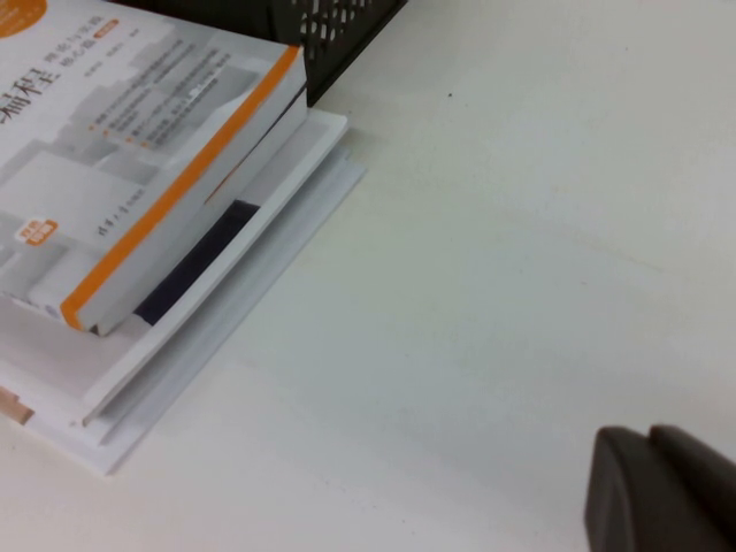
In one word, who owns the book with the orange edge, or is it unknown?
Unknown
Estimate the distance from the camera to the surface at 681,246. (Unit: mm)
353
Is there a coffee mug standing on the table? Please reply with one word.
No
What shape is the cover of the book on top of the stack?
The book's cover is rectangular.
